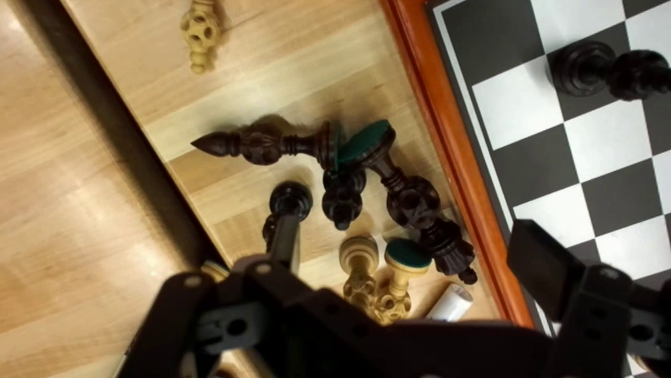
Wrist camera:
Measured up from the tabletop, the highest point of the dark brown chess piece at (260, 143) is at 32 millimetres.
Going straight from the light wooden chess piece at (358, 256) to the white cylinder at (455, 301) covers 72 millimetres.
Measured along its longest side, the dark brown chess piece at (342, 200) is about 35 millimetres.
